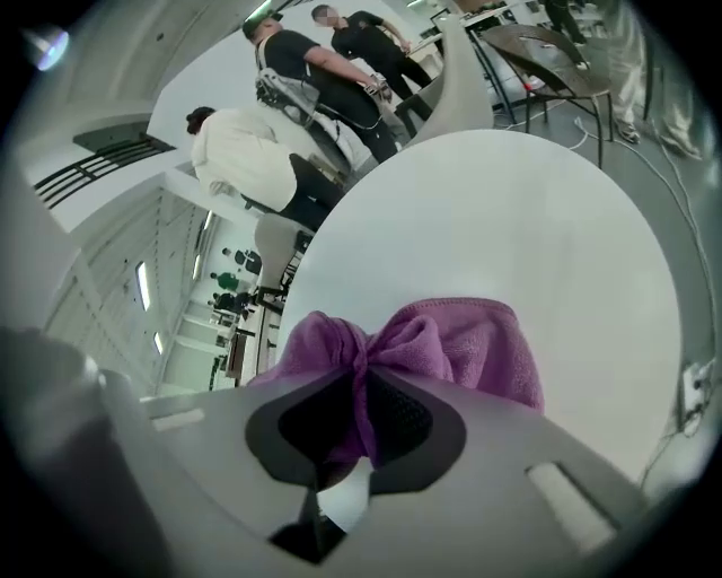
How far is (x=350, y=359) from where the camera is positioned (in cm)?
10.7

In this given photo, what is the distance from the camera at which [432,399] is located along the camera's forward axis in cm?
6.2

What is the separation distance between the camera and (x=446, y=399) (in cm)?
6.2

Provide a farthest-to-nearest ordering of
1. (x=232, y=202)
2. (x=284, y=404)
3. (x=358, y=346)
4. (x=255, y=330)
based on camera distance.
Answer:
(x=232, y=202) > (x=255, y=330) > (x=358, y=346) > (x=284, y=404)

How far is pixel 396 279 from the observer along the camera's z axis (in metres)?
0.194

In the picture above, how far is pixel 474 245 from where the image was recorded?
0.136 m

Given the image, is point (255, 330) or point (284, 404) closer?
point (284, 404)

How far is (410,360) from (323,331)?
59mm

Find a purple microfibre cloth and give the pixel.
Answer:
(457, 343)

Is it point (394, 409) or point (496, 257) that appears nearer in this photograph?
point (394, 409)

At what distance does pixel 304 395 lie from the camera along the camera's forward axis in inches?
2.65

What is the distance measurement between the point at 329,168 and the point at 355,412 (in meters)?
3.348

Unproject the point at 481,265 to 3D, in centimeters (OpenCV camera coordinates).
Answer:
(10.3, -1.6, 12.8)

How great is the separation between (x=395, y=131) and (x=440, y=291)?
3.042m

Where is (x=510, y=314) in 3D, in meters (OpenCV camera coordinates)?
(0.110, 0.022, 0.101)

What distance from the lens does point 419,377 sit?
0.088 metres

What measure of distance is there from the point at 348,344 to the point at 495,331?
11.8 cm

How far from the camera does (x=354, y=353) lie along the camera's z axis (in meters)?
0.108
